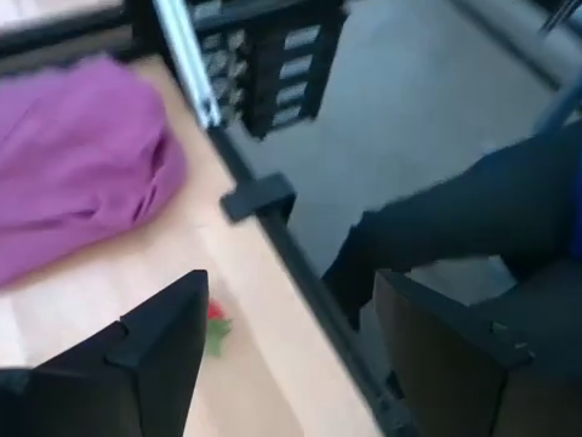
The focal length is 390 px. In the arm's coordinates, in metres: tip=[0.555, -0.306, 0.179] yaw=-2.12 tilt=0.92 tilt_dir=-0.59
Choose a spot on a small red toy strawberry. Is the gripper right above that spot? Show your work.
Small red toy strawberry: at (216, 327)
Spot straight below the gripper: (260, 395)
Gap right in the image ~ -0.031 m
Gap up in the image ~ 0.042 m
Image right, in the arm's axes = (cos(yaw), sin(yaw)) = (cos(-2.12), sin(-2.12)) = (-0.522, -0.853)
Image up, in the arm's axes = (-sin(yaw), cos(yaw)) = (0.853, -0.522)
Move = gap right * image right + gap up * image up = -0.031 * (-0.522, -0.853) + 0.042 * (0.853, -0.522) = (0.052, 0.005) m
Goal = tip + move = (0.555, -0.306) + (0.052, 0.005) = (0.607, -0.301) m
Length of the move = sqrt(0.052**2 + 0.005**2) = 0.052 m
Lined up (within 0.02 m)? 0.052 >= 0.02, so no
